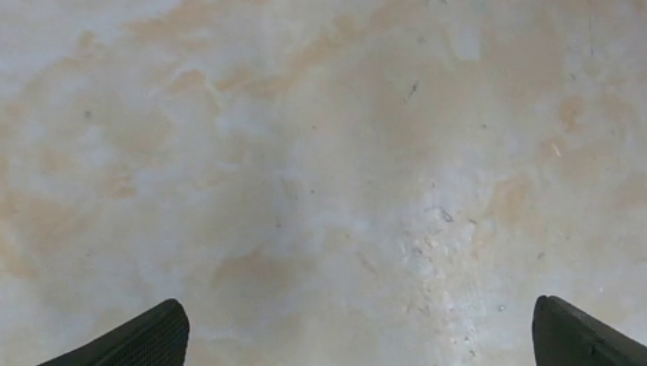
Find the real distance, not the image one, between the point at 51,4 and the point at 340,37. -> 4.0 inches
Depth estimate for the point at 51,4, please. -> 8.5 inches
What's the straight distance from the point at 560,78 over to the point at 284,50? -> 4.7 inches
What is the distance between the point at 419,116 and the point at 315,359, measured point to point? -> 4.1 inches
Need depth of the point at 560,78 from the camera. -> 10.0 inches
